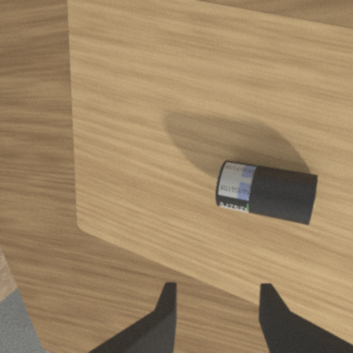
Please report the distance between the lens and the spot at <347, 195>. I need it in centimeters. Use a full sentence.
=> From the lens, the spot at <347, 195> is about 19.9 centimeters away.
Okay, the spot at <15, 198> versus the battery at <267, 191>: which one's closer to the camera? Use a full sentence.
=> Between the battery at <267, 191> and the spot at <15, 198>, the nearer to the camera turns out to be the battery at <267, 191>.
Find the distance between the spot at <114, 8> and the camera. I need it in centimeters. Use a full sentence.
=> Looking through the camera, the spot at <114, 8> is about 21.4 centimeters away.
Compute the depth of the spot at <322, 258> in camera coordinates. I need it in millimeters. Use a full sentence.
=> The camera sees the spot at <322, 258> at a depth of 226 millimeters.
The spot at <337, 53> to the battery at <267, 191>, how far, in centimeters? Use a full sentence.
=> Measured in 3D, the distance from the spot at <337, 53> to the battery at <267, 191> is 8.8 centimeters.
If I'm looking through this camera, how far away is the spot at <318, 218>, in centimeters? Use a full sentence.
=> Along the camera's viewing axis, the spot at <318, 218> is 21.4 centimeters out.
